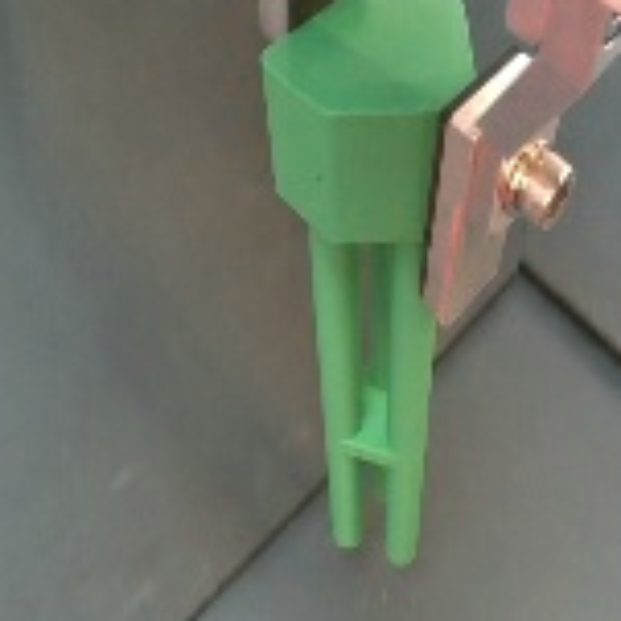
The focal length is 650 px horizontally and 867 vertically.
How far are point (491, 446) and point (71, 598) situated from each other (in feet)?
0.589

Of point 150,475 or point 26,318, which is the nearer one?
point 26,318

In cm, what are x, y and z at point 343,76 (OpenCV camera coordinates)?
(0.7, -3.6, 13.1)

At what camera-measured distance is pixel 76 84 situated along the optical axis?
8.91 inches

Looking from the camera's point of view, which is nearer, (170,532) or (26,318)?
(26,318)

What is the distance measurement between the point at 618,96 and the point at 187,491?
0.244 meters

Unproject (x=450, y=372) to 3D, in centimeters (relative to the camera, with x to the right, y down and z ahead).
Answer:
(6.8, 2.3, 30.9)

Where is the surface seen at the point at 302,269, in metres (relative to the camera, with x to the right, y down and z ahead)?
(-0.003, -0.013, 0.268)

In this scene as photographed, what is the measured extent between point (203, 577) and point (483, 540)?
11.6cm

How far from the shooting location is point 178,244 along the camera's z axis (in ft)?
0.800

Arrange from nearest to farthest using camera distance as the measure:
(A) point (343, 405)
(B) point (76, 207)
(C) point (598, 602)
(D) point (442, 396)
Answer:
(A) point (343, 405) < (B) point (76, 207) < (C) point (598, 602) < (D) point (442, 396)

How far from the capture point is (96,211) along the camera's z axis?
23.0cm

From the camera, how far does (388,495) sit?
8.53 inches

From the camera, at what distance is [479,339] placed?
1.043ft

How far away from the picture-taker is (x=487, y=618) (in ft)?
0.823

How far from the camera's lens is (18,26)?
218 millimetres

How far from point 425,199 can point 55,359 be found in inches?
5.58

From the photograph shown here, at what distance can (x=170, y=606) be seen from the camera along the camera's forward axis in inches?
9.60

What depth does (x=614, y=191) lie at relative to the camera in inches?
12.08

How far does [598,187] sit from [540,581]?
0.485 feet

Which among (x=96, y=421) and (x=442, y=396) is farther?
(x=442, y=396)

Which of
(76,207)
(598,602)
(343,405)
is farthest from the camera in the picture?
(598,602)

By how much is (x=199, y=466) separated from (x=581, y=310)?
0.194 meters
